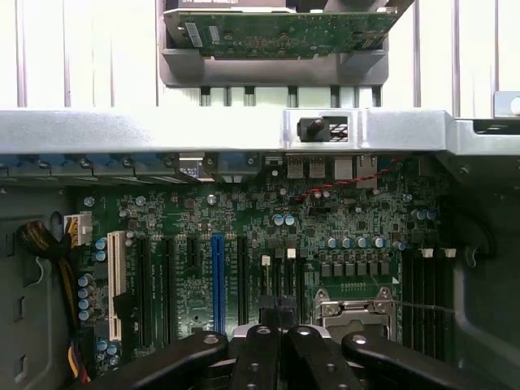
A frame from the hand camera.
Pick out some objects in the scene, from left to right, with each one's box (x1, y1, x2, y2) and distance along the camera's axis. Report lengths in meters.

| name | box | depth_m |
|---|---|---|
| black power cable | [16, 220, 79, 337] | 0.193 |
| green circuit board | [75, 163, 448, 357] | 0.271 |
| white PCI slot | [107, 231, 126, 341] | 0.249 |
| black memory slot | [136, 237, 152, 346] | 0.258 |
| black memory slot | [162, 237, 177, 345] | 0.257 |
| green circuit board | [166, 9, 398, 59] | 0.231 |
| blue expansion slot | [211, 235, 226, 335] | 0.265 |
| black memory slot | [236, 236, 249, 325] | 0.262 |
| black memory slot | [260, 266, 268, 295] | 0.270 |
| black memory slot | [271, 256, 281, 297] | 0.265 |
| black memory slot | [284, 258, 294, 296] | 0.270 |
| black memory slot | [295, 254, 306, 323] | 0.268 |
| black memory slot | [401, 251, 414, 349] | 0.277 |
| black memory slot | [413, 257, 425, 353] | 0.277 |
| black memory slot | [423, 261, 436, 357] | 0.278 |
| black memory slot | [434, 255, 449, 362] | 0.280 |
| black memory slot | [441, 258, 456, 366] | 0.282 |
| black power cable | [442, 197, 498, 259] | 0.243 |

